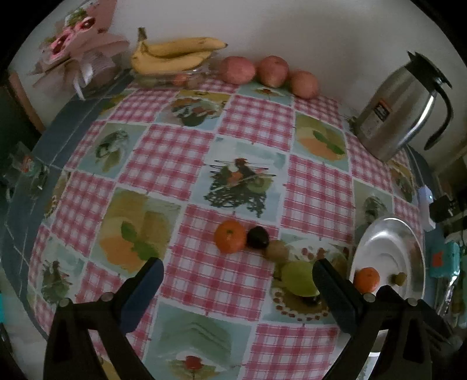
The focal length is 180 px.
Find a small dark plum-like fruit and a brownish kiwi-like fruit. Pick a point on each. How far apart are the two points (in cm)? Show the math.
Small dark plum-like fruit: pixel (257, 237), depth: about 20.0 cm
Brownish kiwi-like fruit: pixel (277, 249), depth: about 19.6 cm
Offset across the image: about 2.7 cm
Depth offset = 20.0 - 19.6 = 0.4 cm
Straight-line distance = sqrt(offset across the image^2 + depth offset^2) = sqrt(2.7^2 + 0.4^2) = 2.7 cm
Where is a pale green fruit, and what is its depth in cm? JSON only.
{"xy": [297, 277], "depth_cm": 17.2}
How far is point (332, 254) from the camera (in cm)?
21.8
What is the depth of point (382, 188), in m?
0.27
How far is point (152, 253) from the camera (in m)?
0.20
